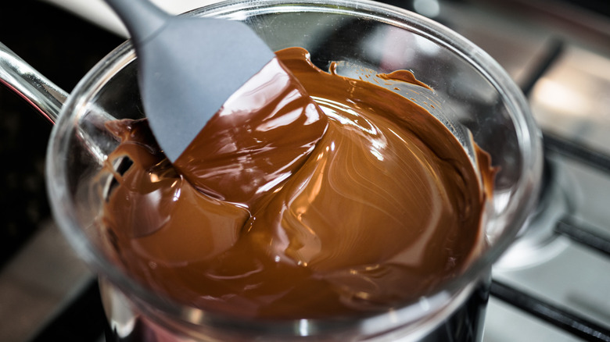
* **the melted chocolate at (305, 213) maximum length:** 0.155 m
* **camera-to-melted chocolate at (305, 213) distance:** 0.389 m
